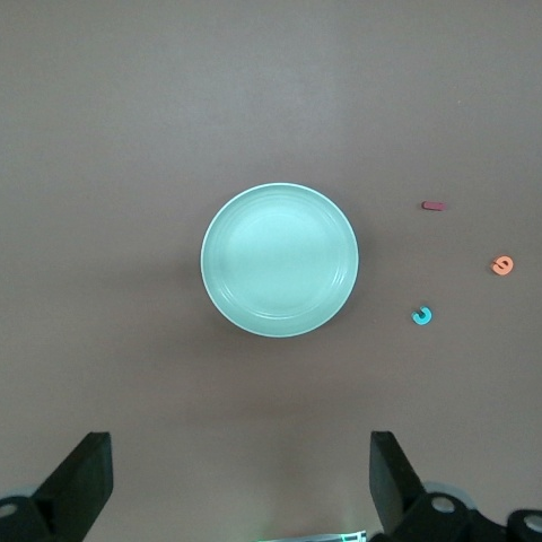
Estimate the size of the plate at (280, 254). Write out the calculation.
Physical size ≈ 19.6 cm
Opposite edges: (201, 260), (357, 260)
Size in the image = 357 - 201 = 156 px
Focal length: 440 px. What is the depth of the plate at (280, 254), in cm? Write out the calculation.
Depth = focal length · physical size / size in the image = 440 · 19.6 / 156 = 55.3 cm
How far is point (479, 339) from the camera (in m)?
0.61
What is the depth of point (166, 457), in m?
0.64
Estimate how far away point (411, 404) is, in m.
0.63
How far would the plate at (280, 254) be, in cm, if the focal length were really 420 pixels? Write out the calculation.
Depth = focal length · physical size / size in the image = 420 · 19.6 / 156 = 52.8 cm
